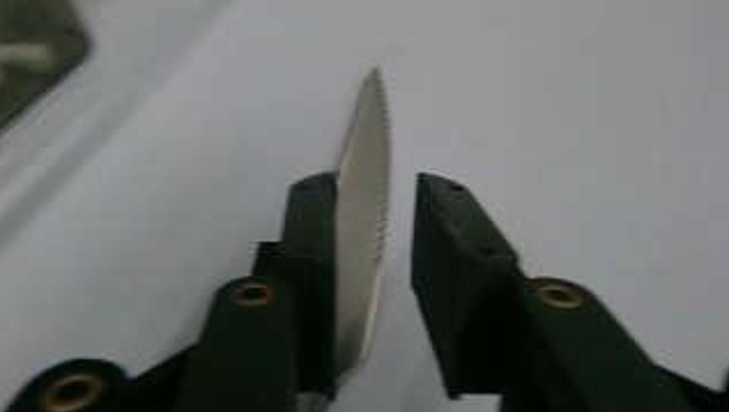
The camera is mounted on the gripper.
Q1. The knife located at 364,208 closer than 8.2cm to the lens?
A) Yes
B) No
A1. B

Q2. Which one's nearer, the spot at pixel 169,231 or the spot at pixel 258,65?
A) the spot at pixel 258,65
B) the spot at pixel 169,231
A2. B

Q3. In three-dimensional space, how far apart are the spot at pixel 169,231 and the knife located at 364,208?
A) 5.8cm
B) 3.0cm
A3. A

Q4. How far into the scene is the spot at pixel 688,360, counting from the camera?
A) 29.9cm
B) 13.9cm
A4. B

Q5. the depth at the spot at pixel 90,42?
A) 17.1cm
B) 11.4cm
A5. A

Q6. Between the spot at pixel 695,42 and the spot at pixel 691,14, what's the distance?
A) 1.6cm
B) 2.6cm
A6. A

